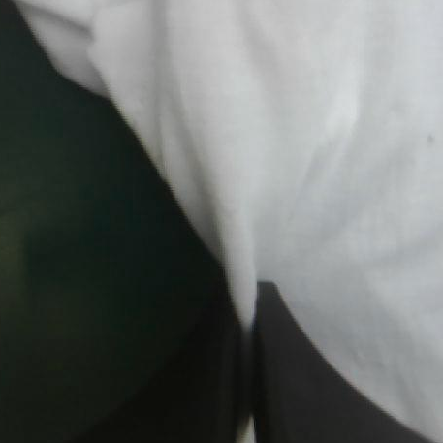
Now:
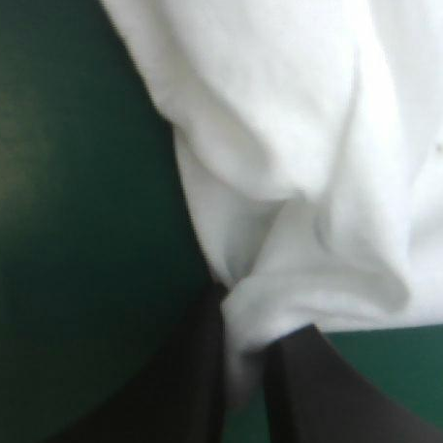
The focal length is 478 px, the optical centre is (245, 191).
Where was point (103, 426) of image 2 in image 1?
on the gripper
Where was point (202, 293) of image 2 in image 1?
on the gripper
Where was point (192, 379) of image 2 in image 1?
on the gripper
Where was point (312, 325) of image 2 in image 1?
on the gripper
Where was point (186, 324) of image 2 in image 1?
on the gripper
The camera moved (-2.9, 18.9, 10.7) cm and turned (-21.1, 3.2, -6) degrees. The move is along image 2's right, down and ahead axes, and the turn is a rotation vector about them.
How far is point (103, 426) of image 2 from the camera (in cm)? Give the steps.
Same point in image 1: it moves with the camera, so can't triangulate
Estimated depth ≈ 6.2 cm
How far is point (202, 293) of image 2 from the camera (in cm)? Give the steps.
Same point in image 1: it moves with the camera, so can't triangulate
Estimated depth ≈ 10.9 cm
